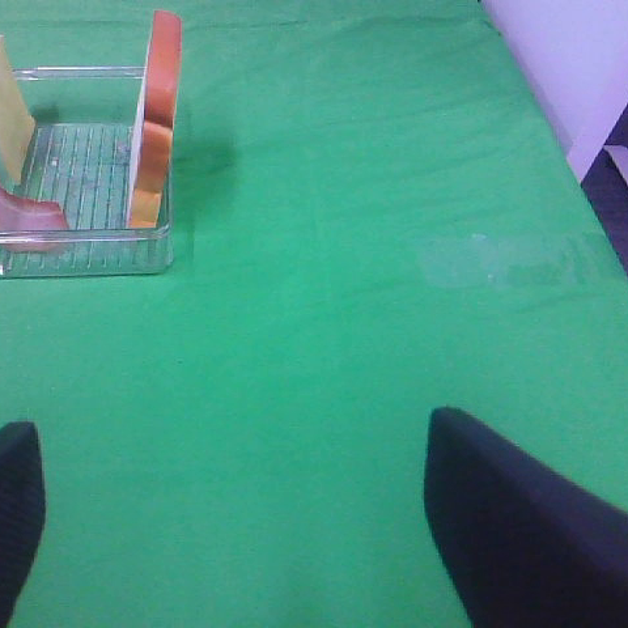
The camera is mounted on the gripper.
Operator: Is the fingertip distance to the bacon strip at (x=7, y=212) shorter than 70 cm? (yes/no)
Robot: yes
